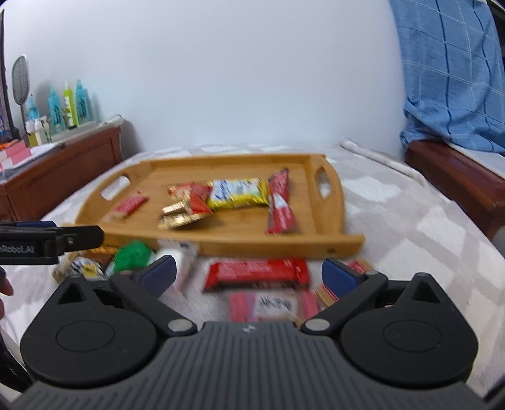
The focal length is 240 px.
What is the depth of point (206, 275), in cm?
21.6
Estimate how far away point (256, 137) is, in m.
0.72
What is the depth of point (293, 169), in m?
0.40
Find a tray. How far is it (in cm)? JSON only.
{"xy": [234, 226], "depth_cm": 26.7}
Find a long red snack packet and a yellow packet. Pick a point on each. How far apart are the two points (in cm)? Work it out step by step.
Long red snack packet: at (281, 218), depth ~ 24.2 cm
Yellow packet: at (228, 192), depth ~ 30.5 cm
Gap in the image plane ~ 6.7 cm
Depth gap = 30.5 - 24.2 = 6.3 cm
Total distance = sqrt(gap in the image plane**2 + depth gap**2) = sqrt(6.7**2 + 6.3**2) = 9.2 cm
